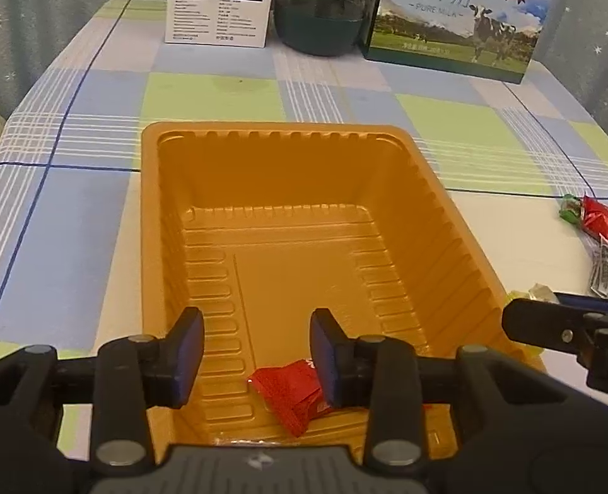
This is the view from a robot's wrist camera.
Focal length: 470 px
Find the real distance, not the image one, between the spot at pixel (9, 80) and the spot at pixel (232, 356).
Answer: approx. 81.6 cm
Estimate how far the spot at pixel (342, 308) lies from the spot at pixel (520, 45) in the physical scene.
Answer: approx. 54.7 cm
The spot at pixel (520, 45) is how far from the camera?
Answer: approx. 62.1 cm
